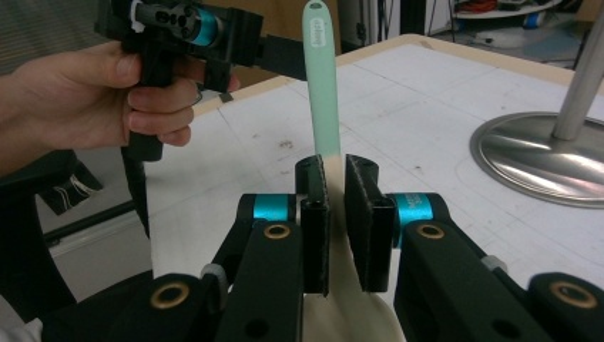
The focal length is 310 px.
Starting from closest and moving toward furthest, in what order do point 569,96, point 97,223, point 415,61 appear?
point 569,96
point 415,61
point 97,223

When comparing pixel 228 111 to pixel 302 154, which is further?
pixel 228 111

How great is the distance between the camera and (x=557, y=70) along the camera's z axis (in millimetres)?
410

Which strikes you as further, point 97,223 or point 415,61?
point 97,223

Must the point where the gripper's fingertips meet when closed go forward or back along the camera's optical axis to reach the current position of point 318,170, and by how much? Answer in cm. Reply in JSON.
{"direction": "back", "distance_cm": 1.7}

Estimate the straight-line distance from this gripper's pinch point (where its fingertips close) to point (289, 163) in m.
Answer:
0.237

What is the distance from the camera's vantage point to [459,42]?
93.33 inches

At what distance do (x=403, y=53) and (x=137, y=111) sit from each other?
0.475m

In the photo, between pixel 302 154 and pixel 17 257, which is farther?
pixel 17 257

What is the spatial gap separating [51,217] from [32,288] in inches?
58.69

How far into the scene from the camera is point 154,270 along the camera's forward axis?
26.1 centimetres

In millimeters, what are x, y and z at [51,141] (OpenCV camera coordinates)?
(-212, -26, 261)

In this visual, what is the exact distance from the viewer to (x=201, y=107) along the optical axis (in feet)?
1.718

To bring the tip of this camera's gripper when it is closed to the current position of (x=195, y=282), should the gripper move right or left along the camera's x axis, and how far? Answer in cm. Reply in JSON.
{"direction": "left", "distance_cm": 2.8}

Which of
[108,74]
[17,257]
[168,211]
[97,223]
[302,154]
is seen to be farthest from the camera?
[97,223]

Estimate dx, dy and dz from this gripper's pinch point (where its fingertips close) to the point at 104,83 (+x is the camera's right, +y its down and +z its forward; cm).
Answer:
(-14.8, -7.1, 10.5)

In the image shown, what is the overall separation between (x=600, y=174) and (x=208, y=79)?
12.67 inches

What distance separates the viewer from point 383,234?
0.076 meters

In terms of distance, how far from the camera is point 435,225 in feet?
0.231

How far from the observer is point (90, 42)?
218.7cm

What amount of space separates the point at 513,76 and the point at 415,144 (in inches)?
8.30

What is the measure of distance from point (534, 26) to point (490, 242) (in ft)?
9.567

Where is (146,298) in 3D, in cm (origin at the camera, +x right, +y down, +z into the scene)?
(-2.6, 2.1, 5.2)

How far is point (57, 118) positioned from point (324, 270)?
27.4 cm

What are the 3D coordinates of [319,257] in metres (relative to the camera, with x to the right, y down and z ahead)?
(0.005, 0.021, 0.076)

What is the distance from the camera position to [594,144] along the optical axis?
0.875 feet

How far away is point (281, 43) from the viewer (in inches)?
7.78
